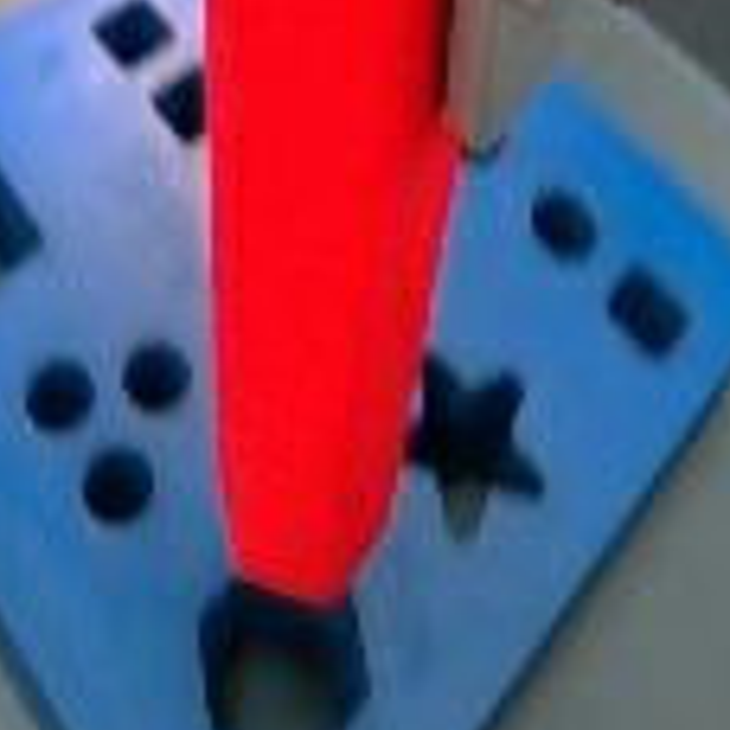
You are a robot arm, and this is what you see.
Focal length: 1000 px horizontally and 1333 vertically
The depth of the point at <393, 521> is 27.3 centimeters.
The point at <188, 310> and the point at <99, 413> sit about 3.5 centimeters from each other.
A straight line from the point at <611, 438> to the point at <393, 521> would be 6.8 centimeters long.
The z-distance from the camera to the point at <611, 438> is 29.4 centimeters.
